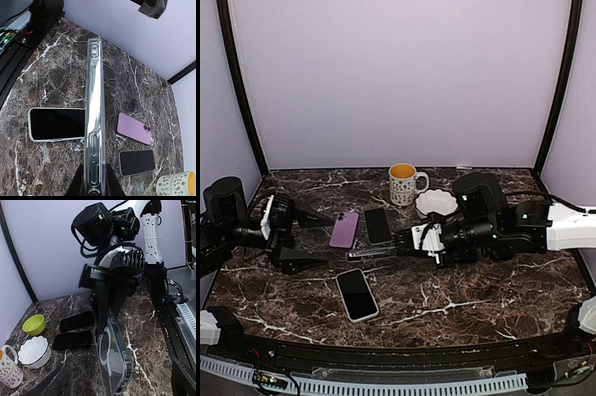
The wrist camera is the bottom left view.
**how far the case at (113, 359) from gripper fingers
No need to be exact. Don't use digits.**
three inches

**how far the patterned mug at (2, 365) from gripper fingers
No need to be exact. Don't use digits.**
seventeen inches

